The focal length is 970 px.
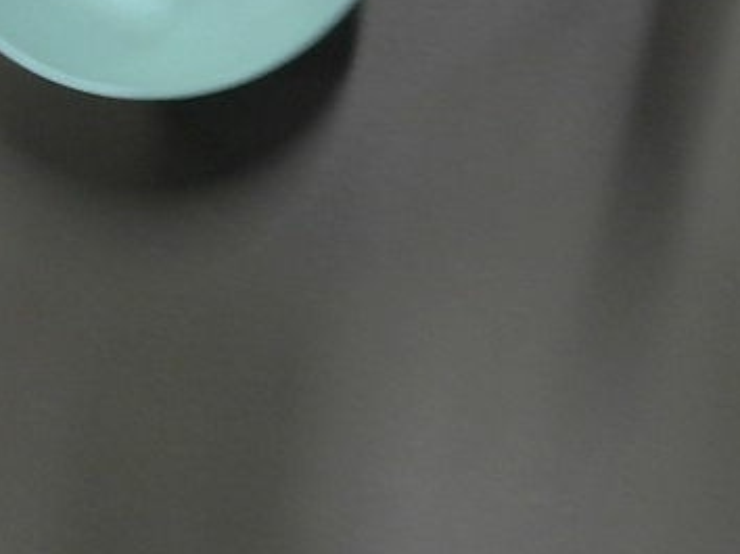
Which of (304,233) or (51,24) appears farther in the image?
(304,233)

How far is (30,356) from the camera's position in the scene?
310mm

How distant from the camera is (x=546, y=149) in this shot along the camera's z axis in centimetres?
31.0

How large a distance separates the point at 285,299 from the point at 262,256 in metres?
0.02

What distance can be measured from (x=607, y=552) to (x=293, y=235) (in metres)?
0.14

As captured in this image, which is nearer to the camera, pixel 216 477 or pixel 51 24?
pixel 51 24

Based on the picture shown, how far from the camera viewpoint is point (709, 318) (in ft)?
1.03

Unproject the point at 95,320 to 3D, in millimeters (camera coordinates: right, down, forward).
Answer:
(-88, 14, 310)

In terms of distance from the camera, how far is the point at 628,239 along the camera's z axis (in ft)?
1.02

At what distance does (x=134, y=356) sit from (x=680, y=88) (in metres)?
0.20

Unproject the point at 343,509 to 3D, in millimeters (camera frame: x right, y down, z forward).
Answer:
(-8, 73, 315)

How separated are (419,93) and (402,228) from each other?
44 millimetres

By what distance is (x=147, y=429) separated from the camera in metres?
0.31

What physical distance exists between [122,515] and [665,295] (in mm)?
186

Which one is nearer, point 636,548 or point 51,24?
point 51,24

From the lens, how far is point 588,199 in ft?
1.02

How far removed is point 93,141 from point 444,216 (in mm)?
116

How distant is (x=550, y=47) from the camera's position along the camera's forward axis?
308 millimetres

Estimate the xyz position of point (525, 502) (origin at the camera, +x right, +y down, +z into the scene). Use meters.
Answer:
(0.049, 0.071, 0.315)

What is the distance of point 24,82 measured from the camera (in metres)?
0.31

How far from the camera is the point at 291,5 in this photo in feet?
0.91
